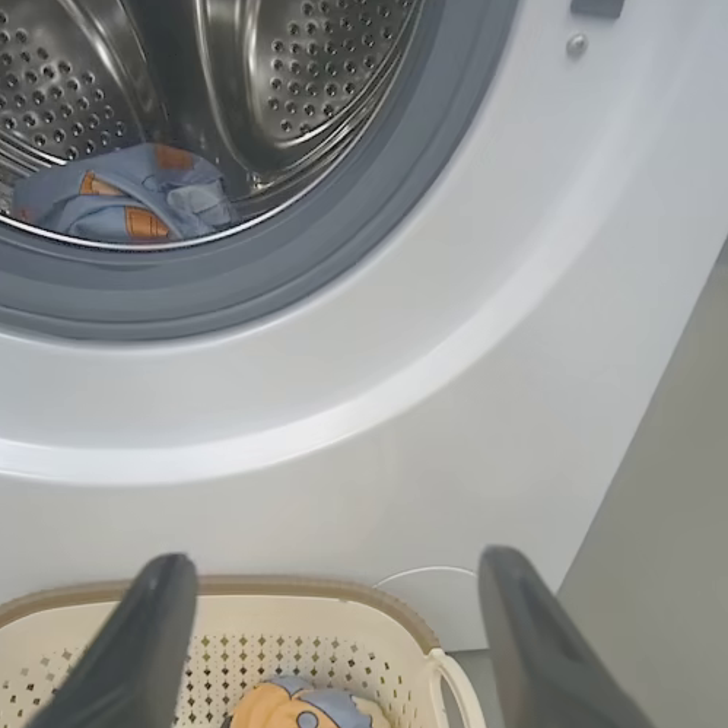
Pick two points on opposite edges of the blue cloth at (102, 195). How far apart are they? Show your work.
Real span: about 12.7 cm
Opposite edges: (13, 201), (224, 188)
Apparent span = sqrt((224 - 13)^2 + (201 - 188)^2) = 211 px
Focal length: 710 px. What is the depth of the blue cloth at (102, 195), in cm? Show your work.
Distance = focal length * real span / apparent span = 710 * 12.7 / 211 = 42.7 cm
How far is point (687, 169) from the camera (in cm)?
30.5
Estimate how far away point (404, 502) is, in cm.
41.6
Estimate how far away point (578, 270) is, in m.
0.330
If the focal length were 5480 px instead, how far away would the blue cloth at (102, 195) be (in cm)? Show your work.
Distance = focal length * real span / apparent span = 5480 * 12.7 / 211 = 329.8 cm
